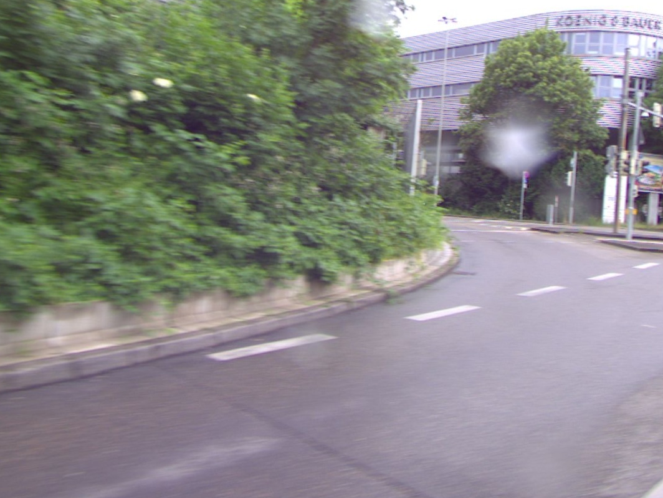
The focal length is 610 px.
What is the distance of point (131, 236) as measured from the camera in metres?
6.29

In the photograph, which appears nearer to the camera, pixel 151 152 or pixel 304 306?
pixel 304 306

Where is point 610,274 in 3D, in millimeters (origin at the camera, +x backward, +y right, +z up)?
(-12067, 5412, -464)

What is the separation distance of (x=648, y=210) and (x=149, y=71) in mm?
49758

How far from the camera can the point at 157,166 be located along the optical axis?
24.3 ft

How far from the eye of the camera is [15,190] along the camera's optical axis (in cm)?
641

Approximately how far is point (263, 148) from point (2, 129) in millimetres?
3739

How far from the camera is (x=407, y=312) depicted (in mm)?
7880

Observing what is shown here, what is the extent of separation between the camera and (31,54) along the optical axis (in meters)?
7.07

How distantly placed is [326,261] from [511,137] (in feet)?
148

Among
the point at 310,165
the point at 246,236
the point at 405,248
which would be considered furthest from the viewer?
the point at 405,248

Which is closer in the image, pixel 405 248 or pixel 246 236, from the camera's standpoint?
pixel 246 236

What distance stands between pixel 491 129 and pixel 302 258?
44726mm

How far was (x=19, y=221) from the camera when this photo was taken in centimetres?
631

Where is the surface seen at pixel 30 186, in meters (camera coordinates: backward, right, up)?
(-6.36, -3.17, 0.63)

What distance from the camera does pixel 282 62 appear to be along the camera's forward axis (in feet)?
34.4

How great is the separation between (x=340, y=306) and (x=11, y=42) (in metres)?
4.98

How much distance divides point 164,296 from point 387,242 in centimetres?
562

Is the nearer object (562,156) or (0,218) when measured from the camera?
(0,218)

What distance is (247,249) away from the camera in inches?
311

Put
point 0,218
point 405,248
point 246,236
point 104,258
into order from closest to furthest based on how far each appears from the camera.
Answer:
1. point 0,218
2. point 104,258
3. point 246,236
4. point 405,248

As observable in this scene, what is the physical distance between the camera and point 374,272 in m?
10.2

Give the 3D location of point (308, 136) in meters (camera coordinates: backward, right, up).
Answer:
(-11.47, -0.45, 2.04)
